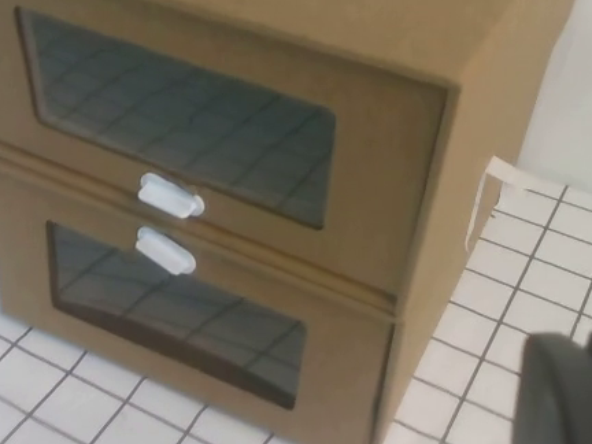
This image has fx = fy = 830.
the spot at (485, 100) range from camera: 40.2 cm
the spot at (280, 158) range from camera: 40.5 cm
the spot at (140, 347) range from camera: 54.8 cm
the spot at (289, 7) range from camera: 36.9 cm
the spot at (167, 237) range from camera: 47.7 cm
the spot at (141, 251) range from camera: 49.2 cm
